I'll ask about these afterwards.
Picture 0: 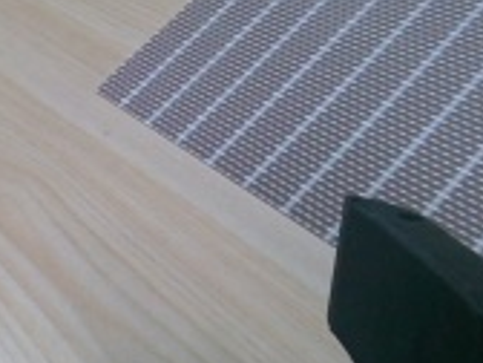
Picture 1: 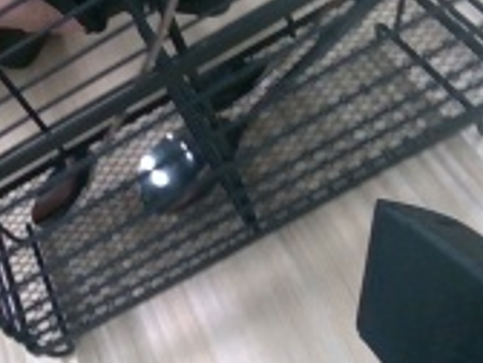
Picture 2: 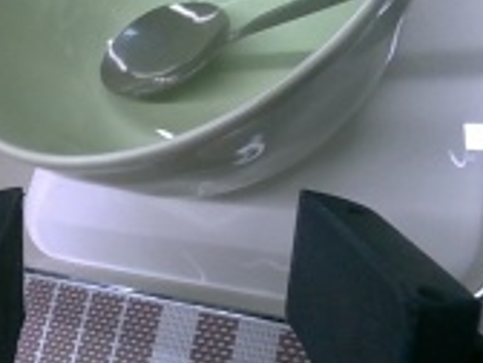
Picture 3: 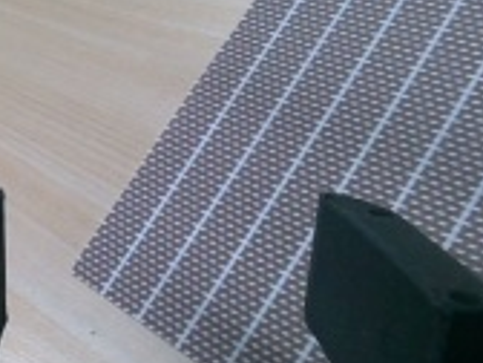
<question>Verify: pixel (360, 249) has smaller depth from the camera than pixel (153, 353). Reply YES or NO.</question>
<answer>YES</answer>
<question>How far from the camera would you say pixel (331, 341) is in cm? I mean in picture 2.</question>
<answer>9.2 centimetres</answer>
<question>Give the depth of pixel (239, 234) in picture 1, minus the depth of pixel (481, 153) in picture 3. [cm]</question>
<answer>8.1 centimetres</answer>
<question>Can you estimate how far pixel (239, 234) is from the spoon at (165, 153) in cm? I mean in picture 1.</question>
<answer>4.8 centimetres</answer>
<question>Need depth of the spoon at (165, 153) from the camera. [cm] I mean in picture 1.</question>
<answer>25.4 centimetres</answer>
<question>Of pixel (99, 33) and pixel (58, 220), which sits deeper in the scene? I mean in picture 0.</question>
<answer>pixel (99, 33)</answer>
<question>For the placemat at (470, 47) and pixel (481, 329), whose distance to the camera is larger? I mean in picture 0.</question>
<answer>the placemat at (470, 47)</answer>
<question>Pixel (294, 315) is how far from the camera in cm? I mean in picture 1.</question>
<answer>25.0 centimetres</answer>
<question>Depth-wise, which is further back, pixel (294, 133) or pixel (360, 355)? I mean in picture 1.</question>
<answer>pixel (294, 133)</answer>
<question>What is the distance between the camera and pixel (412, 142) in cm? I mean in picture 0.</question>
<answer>16.4 centimetres</answer>
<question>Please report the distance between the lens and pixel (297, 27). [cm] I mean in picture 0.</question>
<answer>19.4 centimetres</answer>
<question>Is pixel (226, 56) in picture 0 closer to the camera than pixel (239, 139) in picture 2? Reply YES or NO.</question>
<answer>NO</answer>
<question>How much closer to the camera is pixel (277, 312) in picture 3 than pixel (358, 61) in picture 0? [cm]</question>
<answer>3.4 centimetres</answer>
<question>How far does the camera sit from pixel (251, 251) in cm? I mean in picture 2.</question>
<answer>17.2 centimetres</answer>
